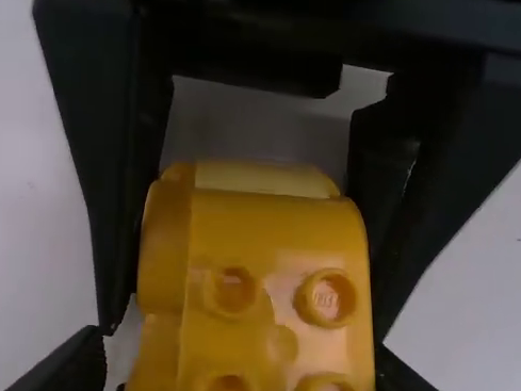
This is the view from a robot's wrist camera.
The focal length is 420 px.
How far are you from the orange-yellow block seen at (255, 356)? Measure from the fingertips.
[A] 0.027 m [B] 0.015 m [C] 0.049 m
[A] 0.027 m
